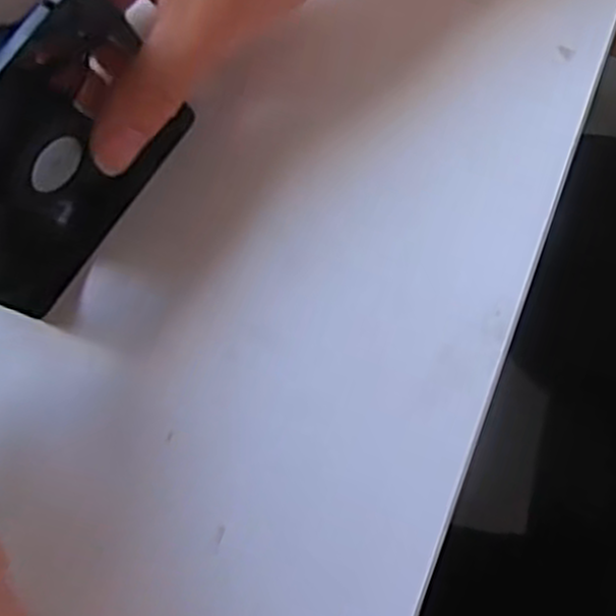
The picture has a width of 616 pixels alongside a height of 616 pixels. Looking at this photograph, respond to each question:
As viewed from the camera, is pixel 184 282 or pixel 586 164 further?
pixel 586 164

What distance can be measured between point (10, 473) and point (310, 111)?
15.7 cm

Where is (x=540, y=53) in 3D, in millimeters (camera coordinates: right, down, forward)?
(89, -98, 296)

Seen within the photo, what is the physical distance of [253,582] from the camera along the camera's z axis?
272 mm

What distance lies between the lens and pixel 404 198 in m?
0.296

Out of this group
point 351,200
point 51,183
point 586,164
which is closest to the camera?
point 51,183

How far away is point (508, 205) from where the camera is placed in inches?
11.47

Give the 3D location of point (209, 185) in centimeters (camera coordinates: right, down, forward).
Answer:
(-3.4, -4.6, 30.7)

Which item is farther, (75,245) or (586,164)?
(586,164)

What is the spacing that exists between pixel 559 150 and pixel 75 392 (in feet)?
0.623

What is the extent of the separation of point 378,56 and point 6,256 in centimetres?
14.7

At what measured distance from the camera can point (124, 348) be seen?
29.7cm

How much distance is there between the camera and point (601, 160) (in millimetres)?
494

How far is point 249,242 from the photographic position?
0.986 ft

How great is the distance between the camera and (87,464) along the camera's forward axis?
0.922 feet

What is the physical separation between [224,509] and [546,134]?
0.575 ft

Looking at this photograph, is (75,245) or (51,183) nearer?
(51,183)

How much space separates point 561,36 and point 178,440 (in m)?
0.203

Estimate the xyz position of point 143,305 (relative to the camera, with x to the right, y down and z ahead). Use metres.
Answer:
(-0.056, -0.002, 0.301)

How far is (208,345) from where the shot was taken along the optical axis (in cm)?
29.6

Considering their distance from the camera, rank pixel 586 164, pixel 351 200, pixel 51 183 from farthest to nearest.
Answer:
1. pixel 586 164
2. pixel 351 200
3. pixel 51 183

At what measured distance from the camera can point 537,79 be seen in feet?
0.971
